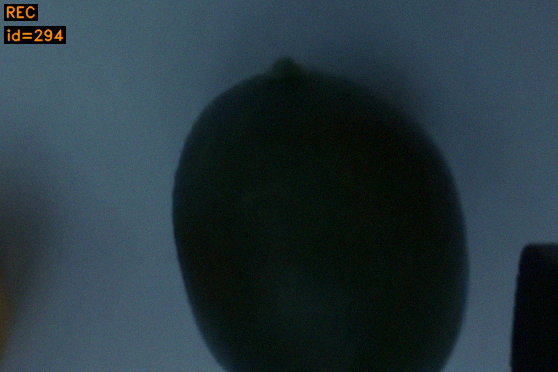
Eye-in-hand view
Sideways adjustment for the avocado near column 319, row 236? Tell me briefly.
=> For the avocado near column 319, row 236: 2 cm right.
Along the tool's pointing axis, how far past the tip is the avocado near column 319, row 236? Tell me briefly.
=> I'd say 3 cm.
